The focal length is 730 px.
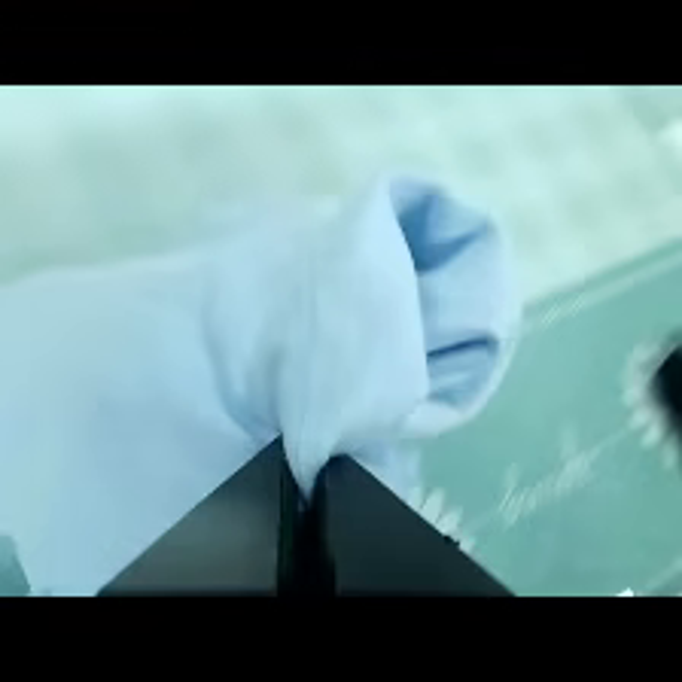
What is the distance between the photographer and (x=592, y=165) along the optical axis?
0.680 metres

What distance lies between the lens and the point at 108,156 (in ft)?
1.582

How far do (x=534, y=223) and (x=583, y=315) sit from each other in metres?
0.088

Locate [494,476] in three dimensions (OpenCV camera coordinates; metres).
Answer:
(0.127, 0.089, 0.527)

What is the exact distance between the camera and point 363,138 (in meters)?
0.566

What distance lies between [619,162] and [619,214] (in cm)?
5.6

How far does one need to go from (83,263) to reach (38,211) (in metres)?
0.043

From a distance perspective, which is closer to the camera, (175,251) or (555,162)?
(175,251)

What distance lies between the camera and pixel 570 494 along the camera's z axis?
554 millimetres

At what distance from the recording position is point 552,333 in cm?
59.5

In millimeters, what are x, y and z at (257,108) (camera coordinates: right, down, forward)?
(-45, -180, 537)

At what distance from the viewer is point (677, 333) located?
653mm

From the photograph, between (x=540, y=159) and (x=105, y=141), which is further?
(x=540, y=159)

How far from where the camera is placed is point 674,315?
2.156 feet

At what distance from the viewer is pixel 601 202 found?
2.199 feet

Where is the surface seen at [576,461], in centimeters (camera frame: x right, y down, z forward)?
(20.1, 8.4, 56.6)

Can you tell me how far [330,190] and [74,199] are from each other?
183 millimetres

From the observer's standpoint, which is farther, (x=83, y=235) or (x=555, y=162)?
(x=555, y=162)

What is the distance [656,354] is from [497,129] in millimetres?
238

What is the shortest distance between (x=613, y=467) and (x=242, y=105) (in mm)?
400

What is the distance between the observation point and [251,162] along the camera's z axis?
0.524 m
